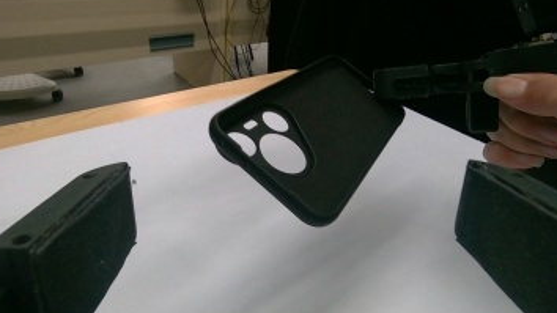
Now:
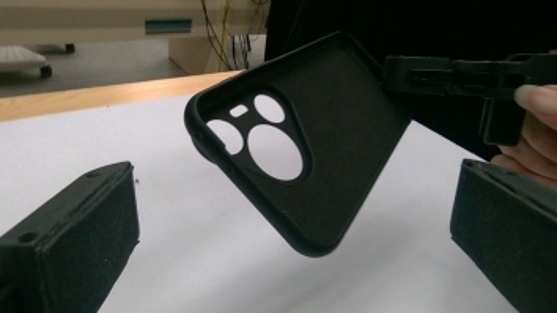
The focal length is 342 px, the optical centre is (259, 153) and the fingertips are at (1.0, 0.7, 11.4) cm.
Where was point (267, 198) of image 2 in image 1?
[279, 185]
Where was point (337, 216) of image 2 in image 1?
[337, 195]
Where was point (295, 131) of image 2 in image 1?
[298, 137]
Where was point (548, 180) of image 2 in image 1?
[531, 156]
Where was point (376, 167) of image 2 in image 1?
[369, 159]
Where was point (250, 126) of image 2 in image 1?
[261, 135]
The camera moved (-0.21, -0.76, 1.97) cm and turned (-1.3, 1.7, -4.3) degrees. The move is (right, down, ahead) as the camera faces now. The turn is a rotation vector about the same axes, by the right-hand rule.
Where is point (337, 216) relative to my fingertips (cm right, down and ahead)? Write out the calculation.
Match in image 1: (337, 195)
Lens distortion: small
With the camera's turn undone = (337, 195) rotated by (1.3, -1.7, 4.3) degrees = (323, 192)
Disparity in y = 192 - 216 = -24 px
Pixels from centre = 192 - 153 = 39 px
Depth = (focal length * move down - pixels from centre * move ahead) / disparity = (342 * (-0.76) - 39 * 1.97) / (-24) = (-259.92 - 76.83) / (-24) = -336.75 / (-24) = 14.0 cm
Right of the camera = (x - centre x) * depth / focal length = (337 - 259) * 14.0 / 342 = 3.2 cm
Down from the camera = (y - centre y) * depth / focal length = (216 - 153) * 14.0 / 342 = 2.6 cm
From the fingertips = (right, down, depth) - fingertips = (3.2, 2.6, 14.0) - (1.0, 0.7, 11.4) = (2.2, 1.9, 2.6) cm
Is that point where the fingertips would close? no
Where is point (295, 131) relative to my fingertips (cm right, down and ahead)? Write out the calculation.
Match in image 1: (298, 137)
Lens distortion: small
With the camera's turn undone = (298, 137) rotated by (1.3, -1.7, 4.3) degrees = (289, 132)
Disparity in x = 289 - 295 = -6 px, too small to triangulate
Depth ≈ 16.9 cm
Right of the camera = (x - centre x) * depth / focal length = (295 - 259) * 16.9 / 342 = 1.8 cm
Down from the camera = (y - centre y) * depth / focal length = (131 - 153) * 16.9 / 342 = -1.1 cm
From the fingertips = (right, down, depth) - fingertips = (1.8, -1.1, 16.9) - (1.0, 0.7, 11.4) = (0.8, -1.8, 5.5) cm
Is that point where the fingertips would close? no
